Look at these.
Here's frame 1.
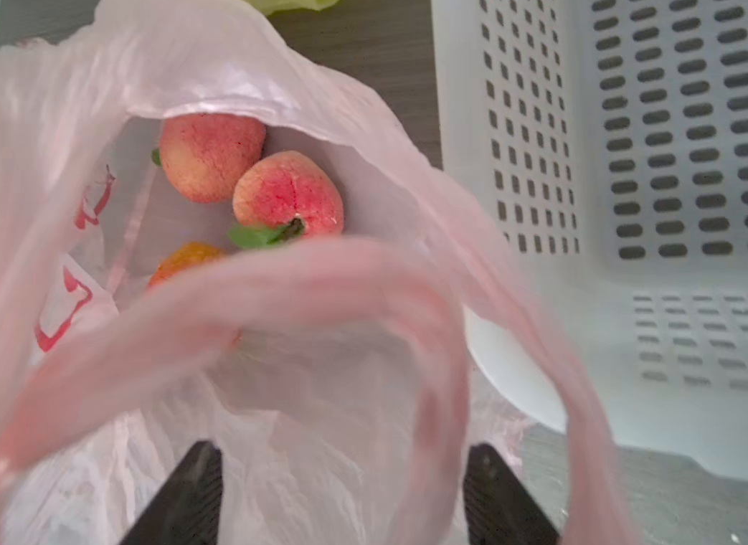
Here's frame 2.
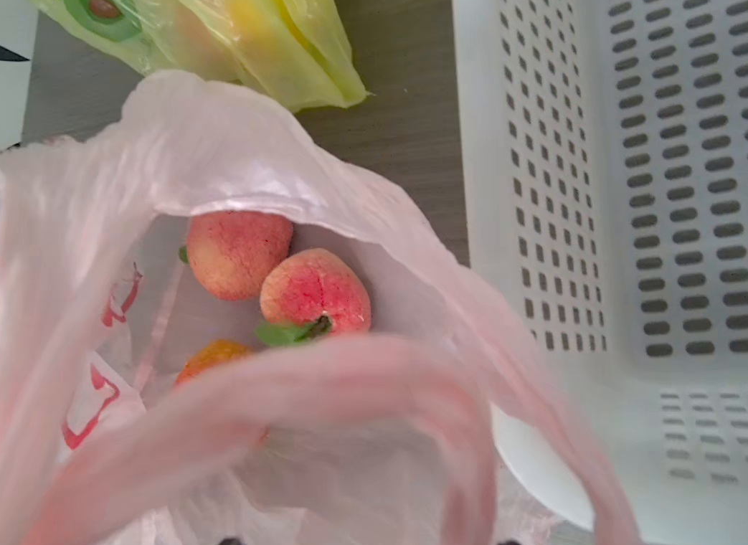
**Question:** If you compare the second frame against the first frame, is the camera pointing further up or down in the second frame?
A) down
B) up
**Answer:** B

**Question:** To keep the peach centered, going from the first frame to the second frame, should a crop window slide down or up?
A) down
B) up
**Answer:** A

